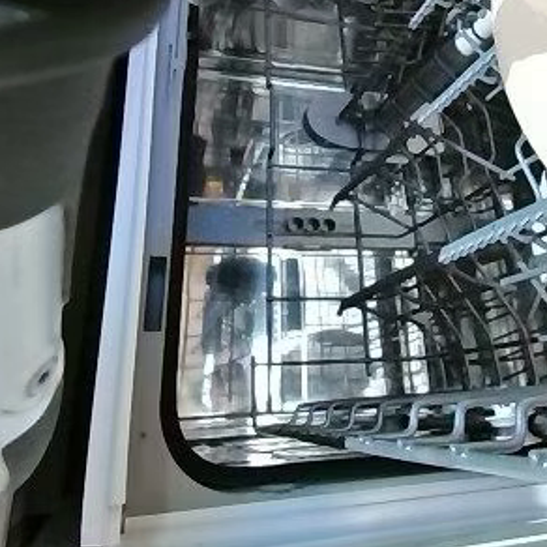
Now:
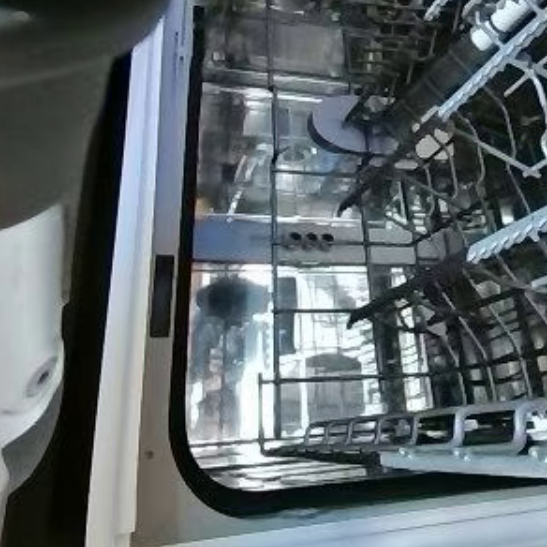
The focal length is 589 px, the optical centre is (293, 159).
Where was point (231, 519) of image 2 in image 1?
[214, 493]
